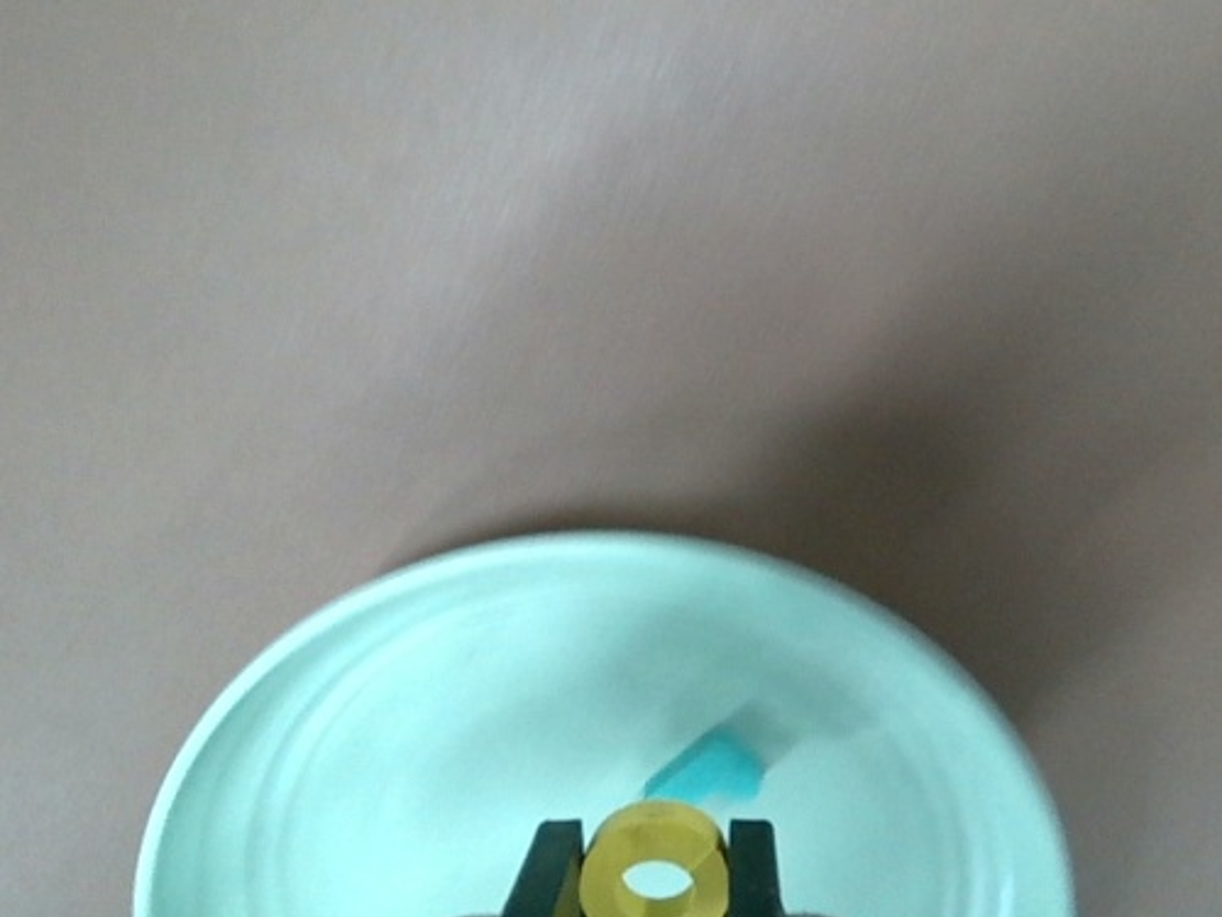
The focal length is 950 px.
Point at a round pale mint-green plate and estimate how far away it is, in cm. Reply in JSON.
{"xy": [353, 800], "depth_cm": 21.1}
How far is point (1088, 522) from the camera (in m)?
0.203
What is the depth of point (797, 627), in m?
0.191
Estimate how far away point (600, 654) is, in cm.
20.2
